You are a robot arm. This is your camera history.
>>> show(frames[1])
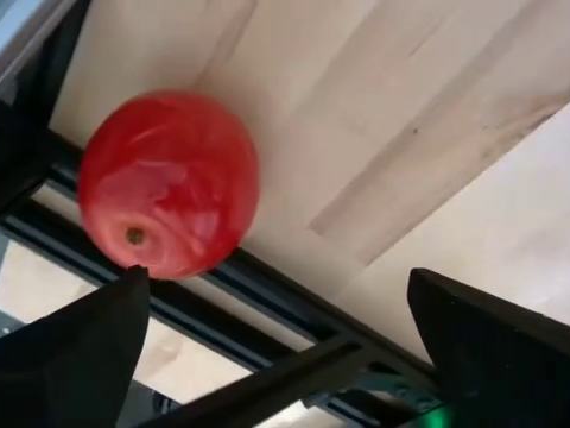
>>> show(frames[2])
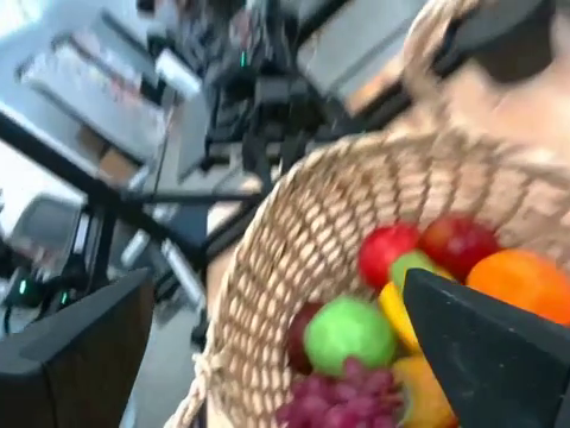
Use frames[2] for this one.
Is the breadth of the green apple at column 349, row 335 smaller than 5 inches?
yes

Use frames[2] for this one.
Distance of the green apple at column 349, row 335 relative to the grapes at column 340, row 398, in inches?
2.2 inches

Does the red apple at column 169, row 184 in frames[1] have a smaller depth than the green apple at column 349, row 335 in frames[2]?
yes

